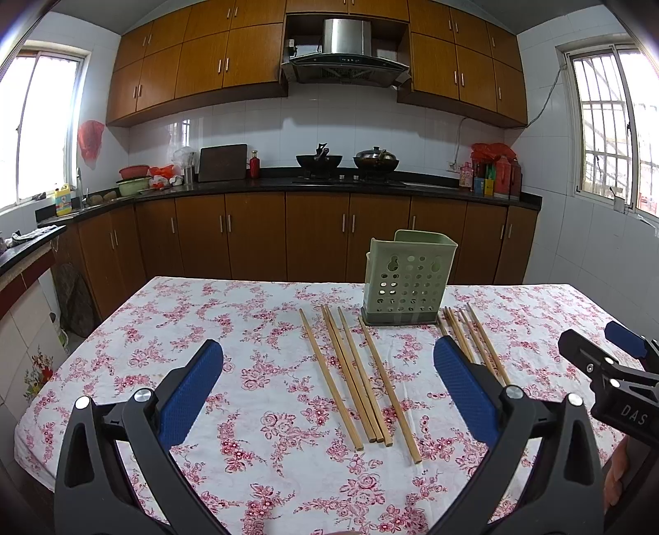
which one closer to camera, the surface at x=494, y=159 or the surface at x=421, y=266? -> surface at x=421, y=266
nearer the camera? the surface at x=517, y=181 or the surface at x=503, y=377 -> surface at x=503, y=377
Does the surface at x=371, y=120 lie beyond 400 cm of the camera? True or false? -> false
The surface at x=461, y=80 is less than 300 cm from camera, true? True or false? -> true
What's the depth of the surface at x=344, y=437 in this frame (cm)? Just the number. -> 21
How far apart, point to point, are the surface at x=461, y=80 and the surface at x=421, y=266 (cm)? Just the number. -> 189
